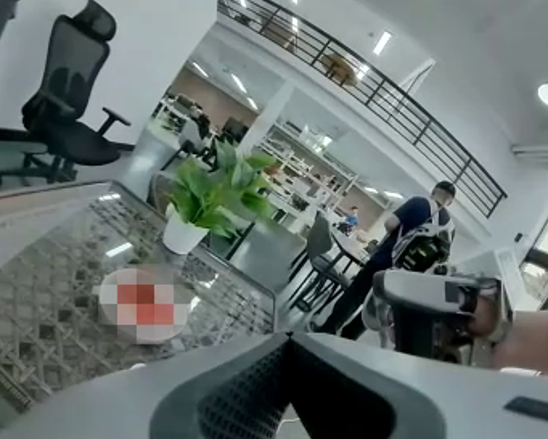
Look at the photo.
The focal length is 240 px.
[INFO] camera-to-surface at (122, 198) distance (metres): 0.64
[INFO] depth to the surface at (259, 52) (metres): 4.15
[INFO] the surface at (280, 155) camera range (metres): 4.73
